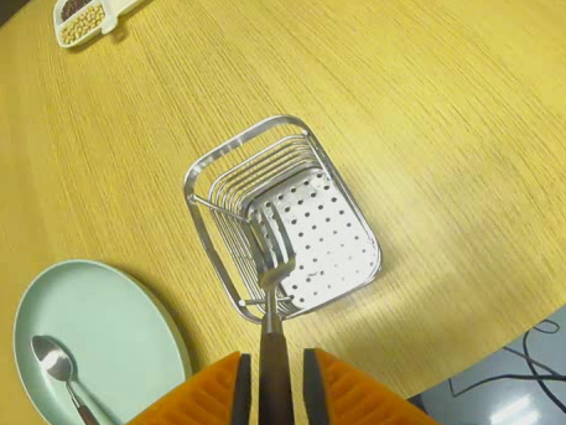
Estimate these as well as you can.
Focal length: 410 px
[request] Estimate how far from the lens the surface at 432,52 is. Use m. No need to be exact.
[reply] approximately 0.28 m
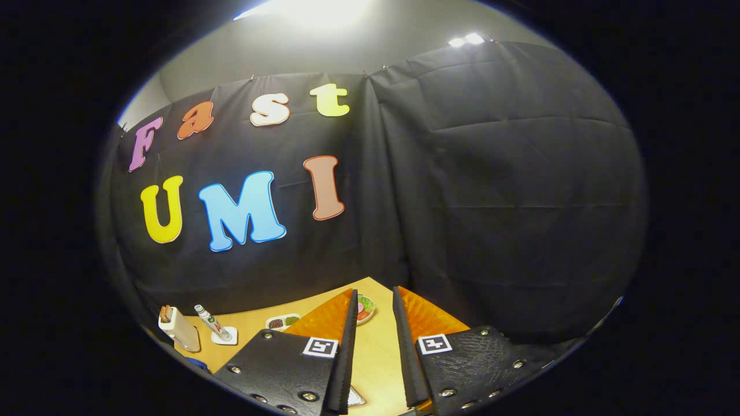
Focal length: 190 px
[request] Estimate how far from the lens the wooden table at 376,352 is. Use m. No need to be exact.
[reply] approximately 0.41 m
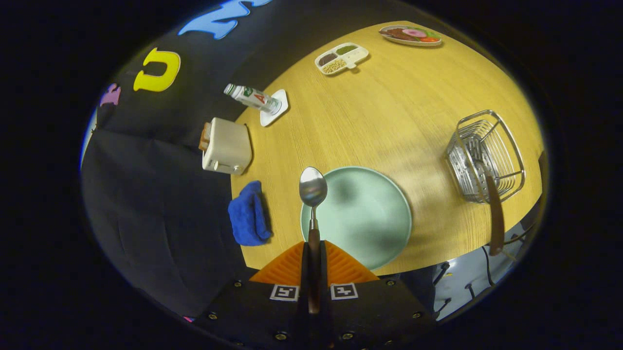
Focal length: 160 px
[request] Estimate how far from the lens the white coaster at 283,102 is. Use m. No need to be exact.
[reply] approximately 0.45 m
